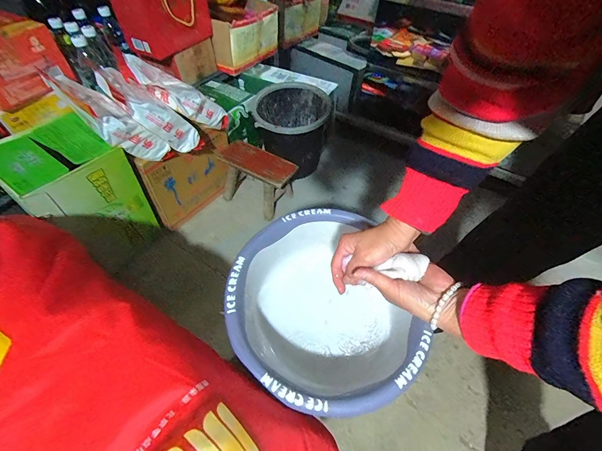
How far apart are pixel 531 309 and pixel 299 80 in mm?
1045

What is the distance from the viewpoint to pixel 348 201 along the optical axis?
1.10m

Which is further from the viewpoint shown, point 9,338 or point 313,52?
point 313,52

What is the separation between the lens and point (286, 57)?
4.159 feet

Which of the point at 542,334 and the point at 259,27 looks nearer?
the point at 542,334

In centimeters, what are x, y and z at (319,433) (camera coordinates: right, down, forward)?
(2.7, 29.6, 41.6)

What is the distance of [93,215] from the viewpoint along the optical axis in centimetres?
74.3

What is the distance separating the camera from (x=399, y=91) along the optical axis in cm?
129.1

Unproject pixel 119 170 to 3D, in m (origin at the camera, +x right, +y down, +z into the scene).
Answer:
(-0.462, -0.139, 0.740)

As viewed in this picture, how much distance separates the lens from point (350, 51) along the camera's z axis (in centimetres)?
138.1

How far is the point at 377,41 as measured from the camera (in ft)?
3.66

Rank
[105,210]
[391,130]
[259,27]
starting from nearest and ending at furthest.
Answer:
[105,210] < [259,27] < [391,130]

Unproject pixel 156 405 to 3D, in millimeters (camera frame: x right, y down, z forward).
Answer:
(-161, 202, 326)

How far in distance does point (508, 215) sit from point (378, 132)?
2.762 feet

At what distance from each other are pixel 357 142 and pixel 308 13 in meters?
0.63

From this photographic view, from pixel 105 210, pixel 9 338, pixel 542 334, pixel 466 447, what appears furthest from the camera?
pixel 105 210

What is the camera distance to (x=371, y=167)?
1.18m

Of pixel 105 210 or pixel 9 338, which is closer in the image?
pixel 9 338

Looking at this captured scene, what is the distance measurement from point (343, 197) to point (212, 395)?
862 mm

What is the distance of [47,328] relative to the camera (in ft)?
1.18

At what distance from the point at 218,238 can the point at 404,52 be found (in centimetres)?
96.4

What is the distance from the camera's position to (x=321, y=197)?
1092mm

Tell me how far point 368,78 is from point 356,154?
350 millimetres
